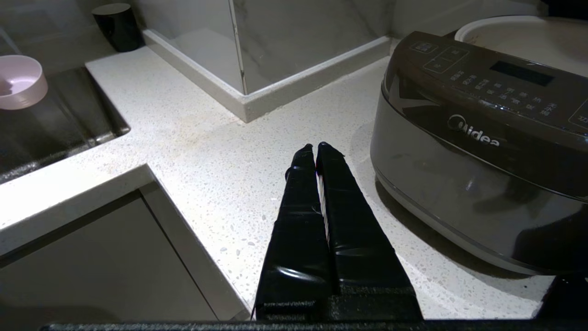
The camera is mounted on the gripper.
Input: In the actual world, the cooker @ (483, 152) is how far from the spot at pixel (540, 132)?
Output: 3.8 cm
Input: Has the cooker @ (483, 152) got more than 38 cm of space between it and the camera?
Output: no
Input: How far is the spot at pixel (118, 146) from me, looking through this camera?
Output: 49.4 cm
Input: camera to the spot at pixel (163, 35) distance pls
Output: 69.3 cm
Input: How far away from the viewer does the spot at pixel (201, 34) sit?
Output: 53.2 cm
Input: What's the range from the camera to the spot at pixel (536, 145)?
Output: 20.0 cm
